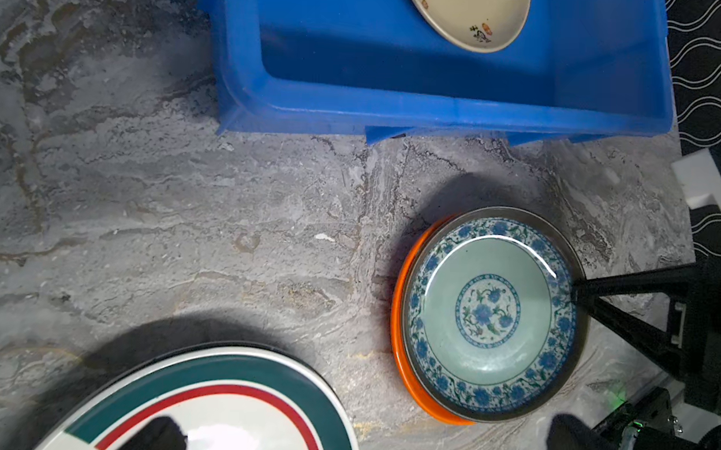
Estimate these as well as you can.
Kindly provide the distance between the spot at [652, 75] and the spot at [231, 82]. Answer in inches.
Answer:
13.8 in.
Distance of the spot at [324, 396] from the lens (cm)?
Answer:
23.0 cm.
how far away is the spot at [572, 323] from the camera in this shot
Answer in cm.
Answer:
31.2 cm.
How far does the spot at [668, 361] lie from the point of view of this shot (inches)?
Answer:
9.9 in.
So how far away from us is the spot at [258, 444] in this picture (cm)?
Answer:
22.4 cm.
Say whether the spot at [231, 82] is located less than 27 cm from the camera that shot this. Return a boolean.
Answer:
True
